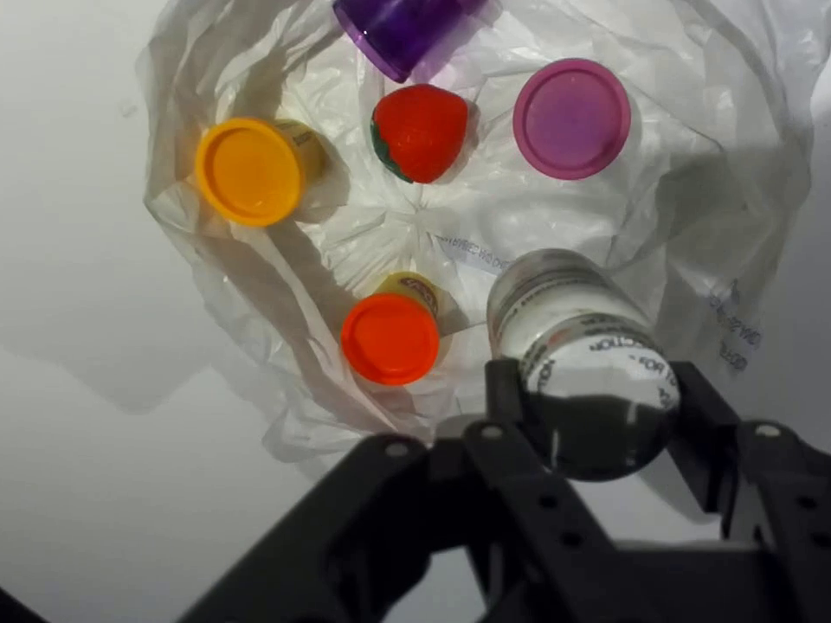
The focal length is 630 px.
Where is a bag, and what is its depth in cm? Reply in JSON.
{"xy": [679, 217], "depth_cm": 33.2}
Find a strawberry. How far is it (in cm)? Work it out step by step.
Location: (418, 119)
Endpoints: (412, 181), (424, 85)
Span in pixels = √((424 − 412)² + (181 − 85)²) = 97 px
Real span ≈ 4.5 cm
Distance from the camera = focal length × real span ÷ span in pixels = 630 × 4.5 ÷ 97 = 29.2 cm
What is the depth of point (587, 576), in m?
0.080
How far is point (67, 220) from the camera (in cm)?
37.8
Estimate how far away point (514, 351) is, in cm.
17.1
